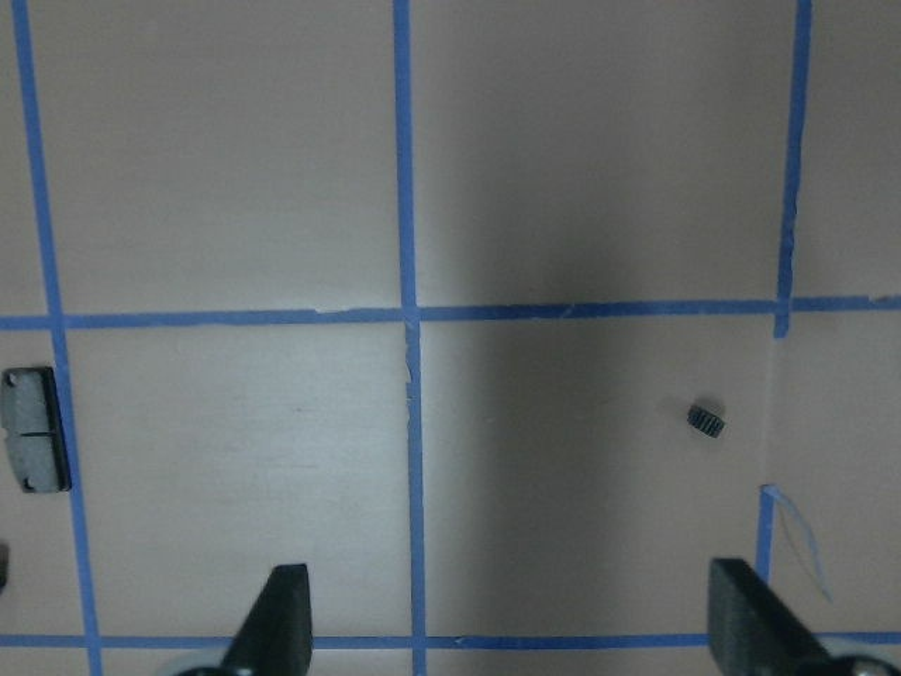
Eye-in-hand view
distance gripper fingertips→the bearing gear seen at 710,418, in mm? Reply in plain English.
It's 283 millimetres.
